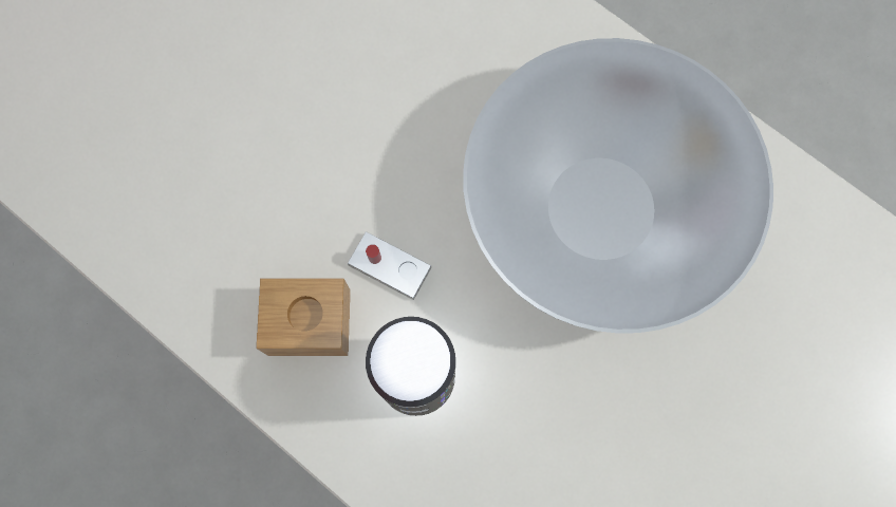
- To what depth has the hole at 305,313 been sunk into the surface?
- about 0.012 meters
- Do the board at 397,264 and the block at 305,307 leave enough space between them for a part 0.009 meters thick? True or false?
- true
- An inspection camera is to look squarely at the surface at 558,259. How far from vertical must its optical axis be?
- about 33 degrees
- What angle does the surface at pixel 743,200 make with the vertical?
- about 36 degrees
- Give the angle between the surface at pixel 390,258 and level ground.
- about 0 degrees
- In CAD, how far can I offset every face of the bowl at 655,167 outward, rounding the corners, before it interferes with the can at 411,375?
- about 0.065 meters
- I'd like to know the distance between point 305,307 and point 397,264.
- about 0.090 meters
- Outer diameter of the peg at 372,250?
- about 0.012 meters
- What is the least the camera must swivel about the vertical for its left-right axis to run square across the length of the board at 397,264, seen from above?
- about 61 degrees
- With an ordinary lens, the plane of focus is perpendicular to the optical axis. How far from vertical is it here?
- about 76 degrees
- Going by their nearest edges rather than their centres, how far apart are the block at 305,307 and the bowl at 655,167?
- about 0.115 meters
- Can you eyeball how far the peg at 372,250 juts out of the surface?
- about 0.024 meters
